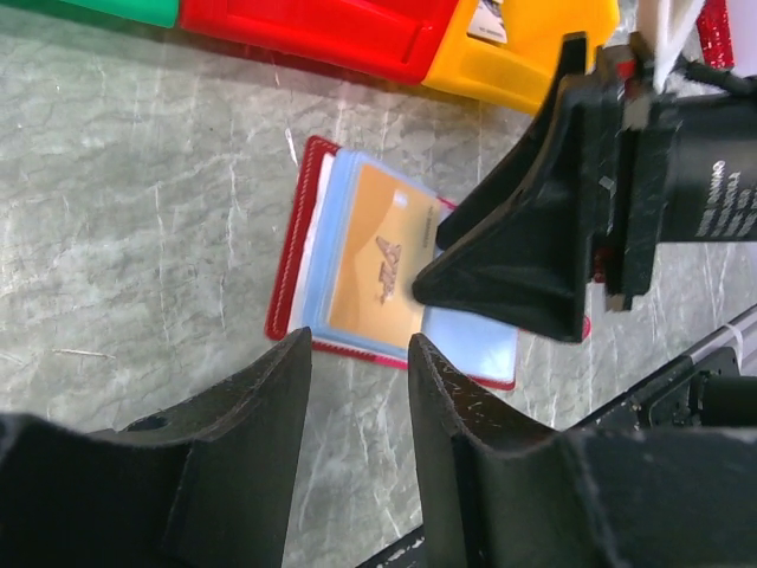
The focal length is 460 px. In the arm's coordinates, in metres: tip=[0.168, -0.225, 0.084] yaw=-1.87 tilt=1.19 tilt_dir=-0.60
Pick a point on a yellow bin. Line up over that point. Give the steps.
Yellow bin: pixel (509, 73)
Going straight down, the gripper lands at: (267, 351)
Error right in the picture ≈ 0.114 m
Error up in the picture ≈ 0.163 m
Picture right, in the arm's axes = (cos(yaw), sin(yaw)) = (cos(-1.87), sin(-1.87)) = (-0.295, -0.956)
Picture up, in the arm's axes = (-sin(yaw), cos(yaw)) = (0.956, -0.295)
Move = error right × picture right + error up × picture up = 0.114 × (-0.295, -0.956) + 0.163 × (0.956, -0.295) = (0.122, -0.157) m
Goal = tip + move = (0.168, -0.225) + (0.122, -0.157) = (0.290, -0.382) m
Length of the move = √(0.122² + (-0.157)²) = 0.199 m
Lined up to begin with (within 0.02 m)? 0.199 ≥ 0.02, so no
